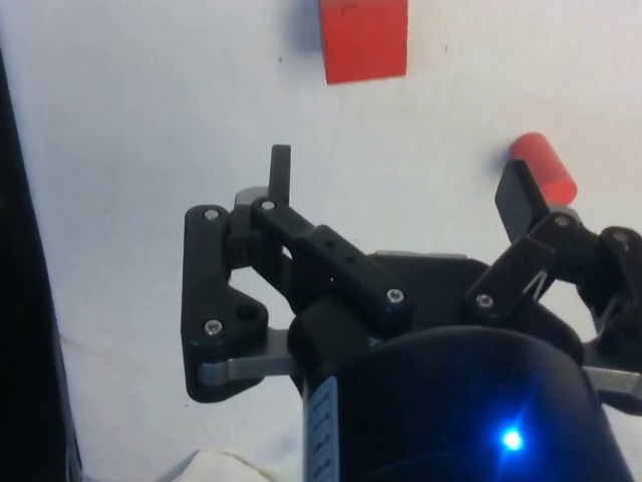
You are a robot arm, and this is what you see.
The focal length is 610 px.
measured distance the point at (548, 44) to the point at (255, 72) (cm) ... 20.1
depth of the point at (110, 112) (cm) ... 43.5
farther from lens, the point at (10, 239) or the point at (58, 68) ... point at (10, 239)
range the point at (4, 294) to the point at (110, 112) (cm) ... 19.0
proximity winner the point at (548, 44) vs the point at (4, 294) ... point at (548, 44)
point-to-point distance the point at (58, 68)–the point at (370, 184) (cm) ... 23.8
